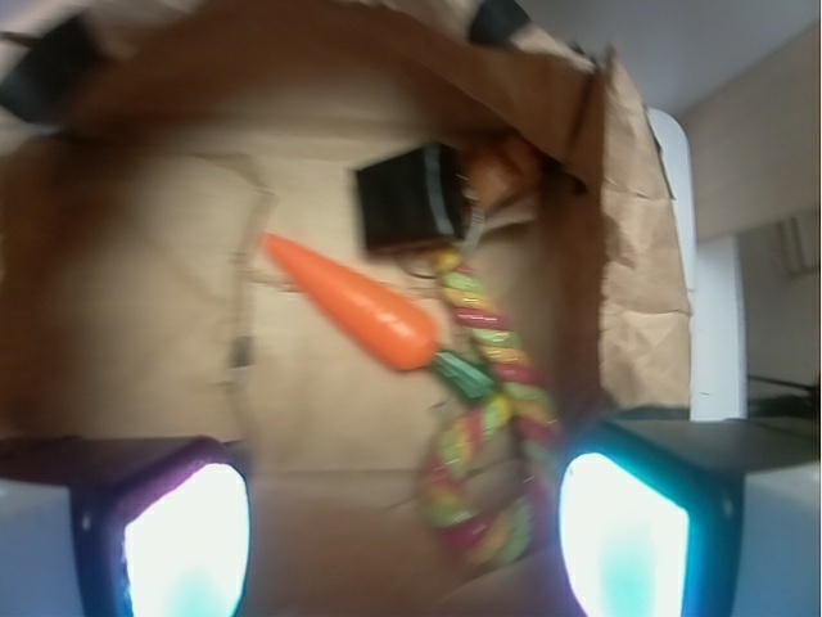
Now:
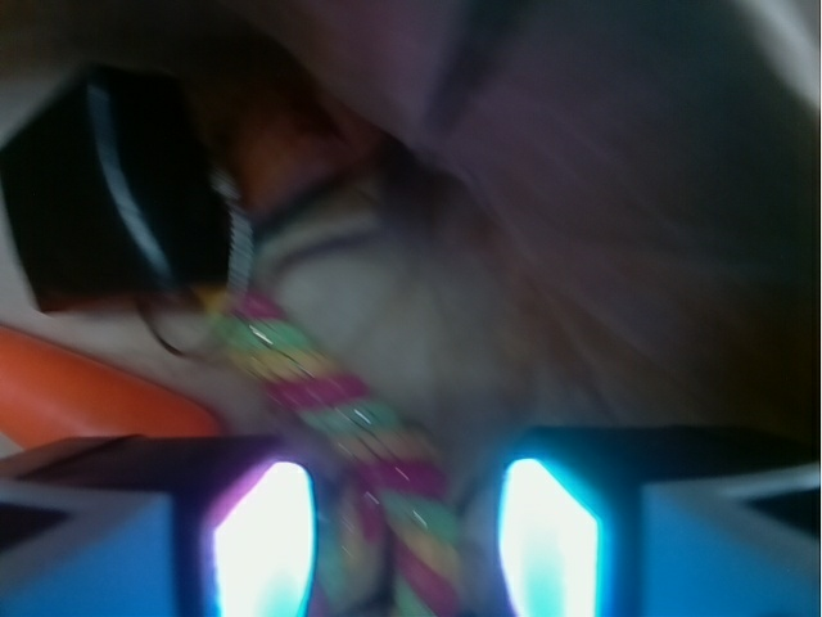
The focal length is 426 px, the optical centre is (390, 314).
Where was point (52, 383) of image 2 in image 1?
[348, 284]
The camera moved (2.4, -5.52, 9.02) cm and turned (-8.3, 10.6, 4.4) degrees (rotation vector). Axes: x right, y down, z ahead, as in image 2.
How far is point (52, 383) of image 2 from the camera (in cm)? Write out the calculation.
Match in image 1: (348, 284)
Lens distortion: too large to triangulate
Depth ~ 9.5 cm
